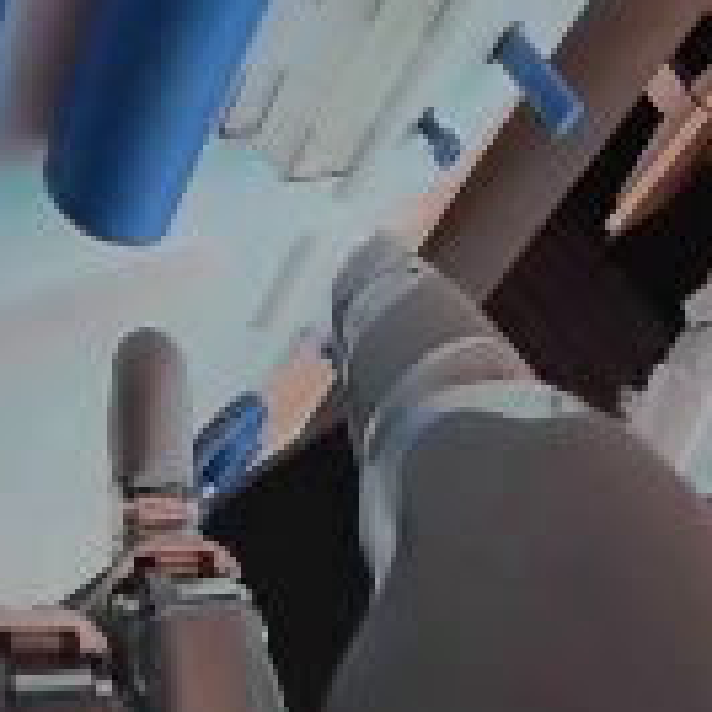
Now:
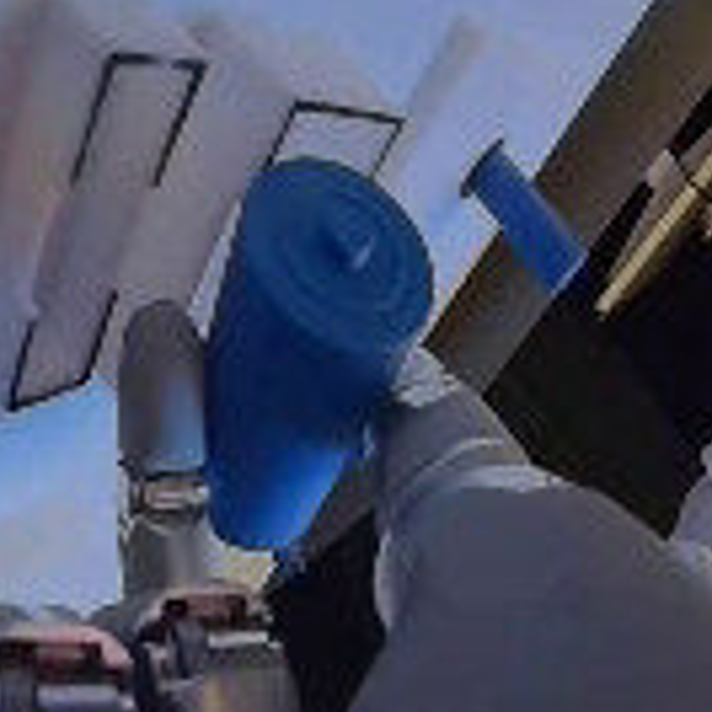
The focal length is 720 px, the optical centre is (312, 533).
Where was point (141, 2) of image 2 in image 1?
out of view
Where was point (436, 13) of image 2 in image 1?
out of view
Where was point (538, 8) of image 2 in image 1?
out of view
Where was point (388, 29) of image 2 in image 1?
out of view
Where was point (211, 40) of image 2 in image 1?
out of view
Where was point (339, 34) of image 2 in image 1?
out of view
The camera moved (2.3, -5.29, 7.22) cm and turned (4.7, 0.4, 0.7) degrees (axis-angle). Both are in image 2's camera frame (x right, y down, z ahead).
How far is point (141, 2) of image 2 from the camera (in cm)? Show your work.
Match in image 1: out of view, so can't triangulate
Depth by eye: about 9.1 cm
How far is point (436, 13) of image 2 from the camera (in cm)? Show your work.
Match in image 1: out of view, so can't triangulate
Depth by eye: about 15.1 cm
